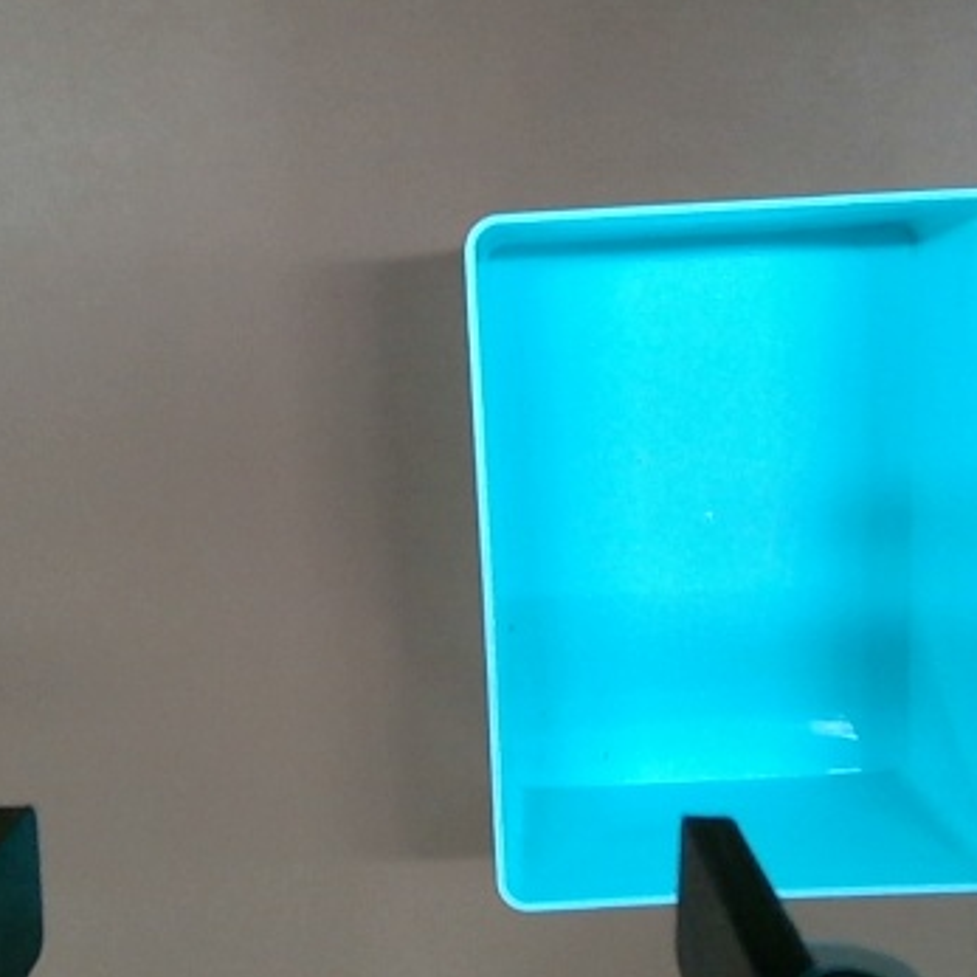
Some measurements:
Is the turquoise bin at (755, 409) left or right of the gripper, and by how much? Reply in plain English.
18.0 centimetres right, roughly.

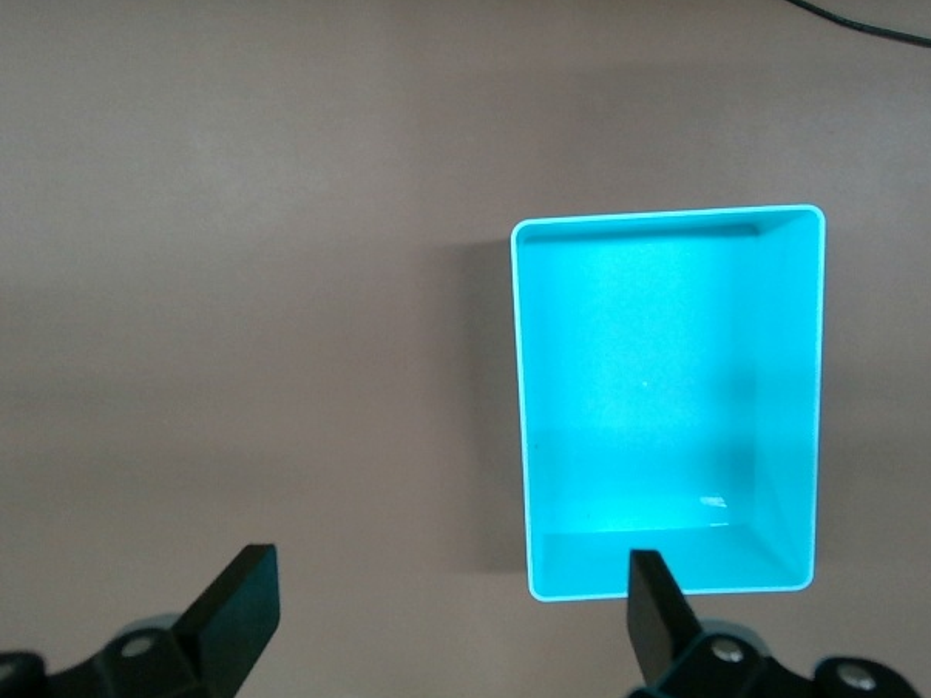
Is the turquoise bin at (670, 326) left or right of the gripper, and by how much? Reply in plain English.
18.0 centimetres right, roughly.

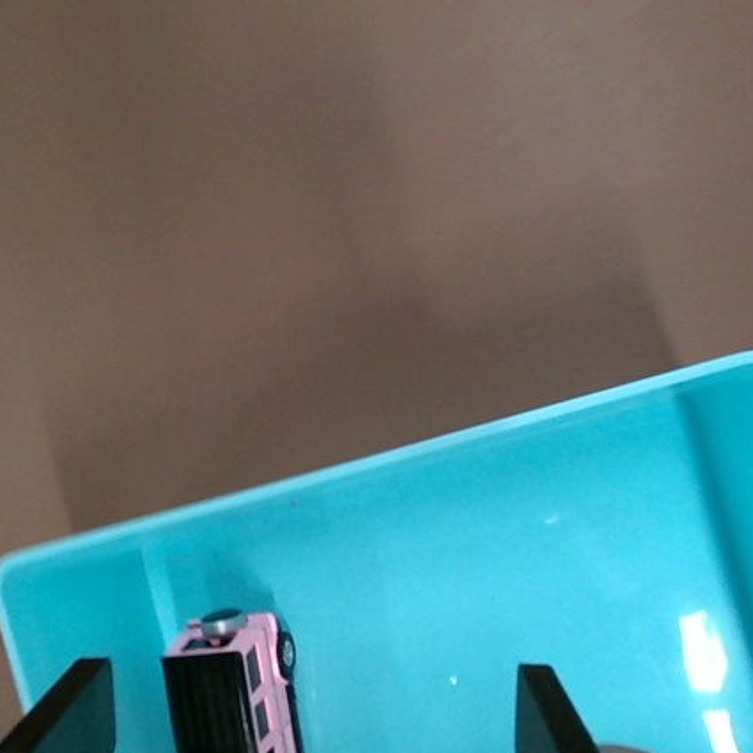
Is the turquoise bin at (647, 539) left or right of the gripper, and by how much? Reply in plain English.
14.7 centimetres right, roughly.

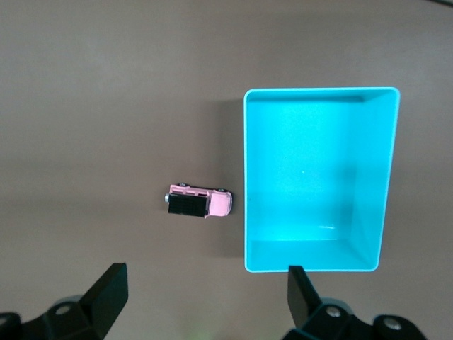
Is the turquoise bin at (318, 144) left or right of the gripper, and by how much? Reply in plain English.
19.4 centimetres right, roughly.

